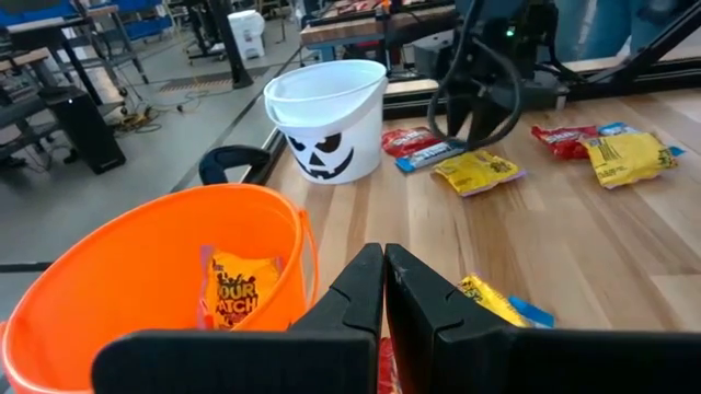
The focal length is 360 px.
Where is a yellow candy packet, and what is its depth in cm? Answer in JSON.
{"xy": [475, 170], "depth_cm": 40.7}
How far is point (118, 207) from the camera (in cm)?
225.8
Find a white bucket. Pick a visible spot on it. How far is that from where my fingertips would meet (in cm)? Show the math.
Where the fingertips would meet: at (385, 262), depth ≈ 11.0 cm
White bucket: at (332, 127), depth ≈ 38.4 cm
Forward = object depth − fingertip depth = 38.4 − 11.0 = 27.4 cm
Right of the fingertips ≈ -3.2 cm
Down from the fingertips ≈ -9.7 cm
Total distance = √(forward² + right² + down²) = √(27.4² + (-3.2)² + (-9.7)²) = 29.2 cm
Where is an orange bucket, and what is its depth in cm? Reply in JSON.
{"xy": [121, 288], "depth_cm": 22.7}
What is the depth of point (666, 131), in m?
0.423
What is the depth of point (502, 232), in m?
0.330
